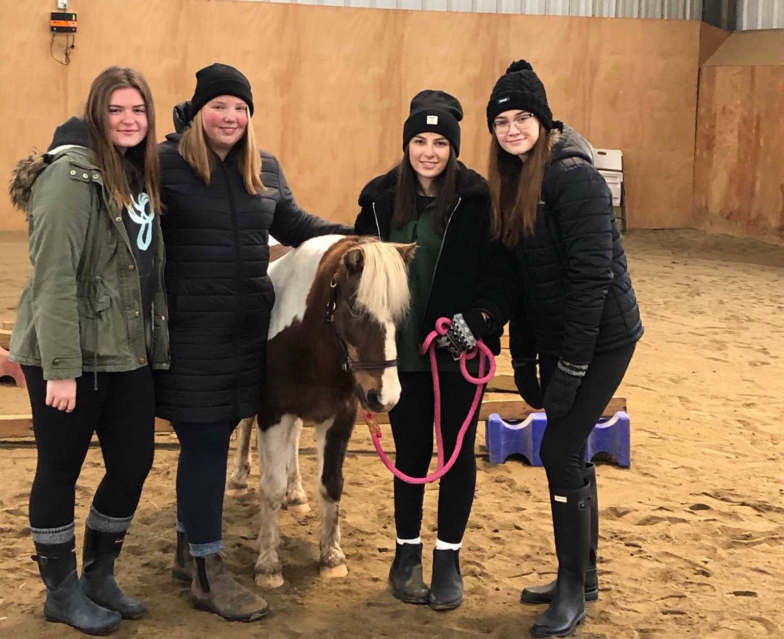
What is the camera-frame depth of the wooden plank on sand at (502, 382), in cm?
467.6
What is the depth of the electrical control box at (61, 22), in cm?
990.6
